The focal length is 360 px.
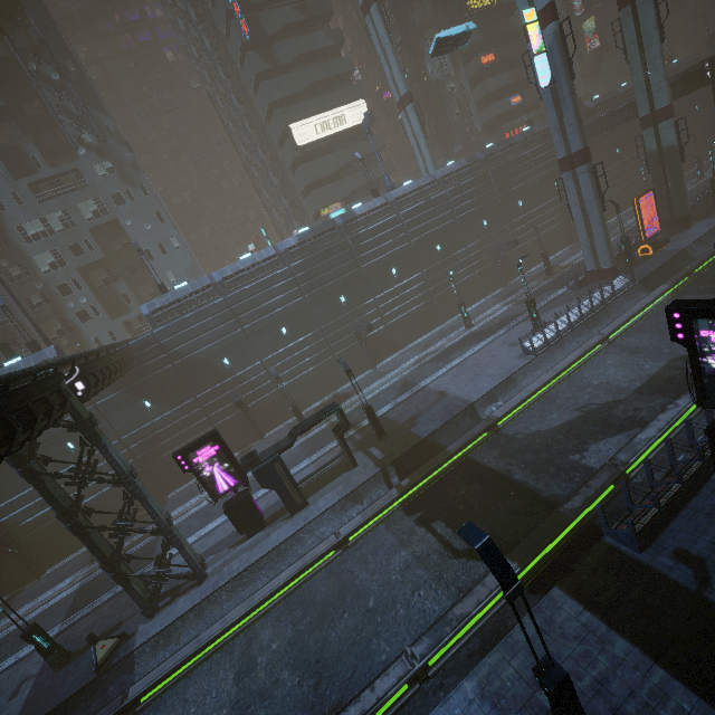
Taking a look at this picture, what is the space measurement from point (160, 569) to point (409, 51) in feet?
196

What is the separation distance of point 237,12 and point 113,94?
1350 inches

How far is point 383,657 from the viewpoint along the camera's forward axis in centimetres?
1191

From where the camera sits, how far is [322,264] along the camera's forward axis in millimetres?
31859

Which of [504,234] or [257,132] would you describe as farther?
[257,132]

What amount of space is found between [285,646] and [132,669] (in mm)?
7406

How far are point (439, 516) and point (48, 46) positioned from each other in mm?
49955

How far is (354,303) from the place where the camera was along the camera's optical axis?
33.7m

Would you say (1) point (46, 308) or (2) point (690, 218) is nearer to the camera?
(2) point (690, 218)

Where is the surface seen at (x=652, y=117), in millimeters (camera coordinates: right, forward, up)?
(24371, 29484, 19764)

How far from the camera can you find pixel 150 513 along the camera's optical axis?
53.4 ft

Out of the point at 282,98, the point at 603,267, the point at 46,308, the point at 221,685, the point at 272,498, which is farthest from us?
the point at 282,98

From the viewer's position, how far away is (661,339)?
20.7m

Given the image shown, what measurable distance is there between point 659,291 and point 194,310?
33911 mm

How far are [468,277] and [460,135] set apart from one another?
23.5 metres

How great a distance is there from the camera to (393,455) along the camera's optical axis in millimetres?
20125

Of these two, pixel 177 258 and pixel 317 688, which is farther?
pixel 177 258

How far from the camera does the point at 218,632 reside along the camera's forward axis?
1490 centimetres

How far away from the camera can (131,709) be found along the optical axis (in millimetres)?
14047

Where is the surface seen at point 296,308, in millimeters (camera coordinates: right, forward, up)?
(-5346, 31391, 4267)

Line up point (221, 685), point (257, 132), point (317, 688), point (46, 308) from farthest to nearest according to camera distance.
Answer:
1. point (257, 132)
2. point (46, 308)
3. point (221, 685)
4. point (317, 688)

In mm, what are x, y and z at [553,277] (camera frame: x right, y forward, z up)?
(19384, 35344, 7897)

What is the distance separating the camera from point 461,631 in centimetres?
1134
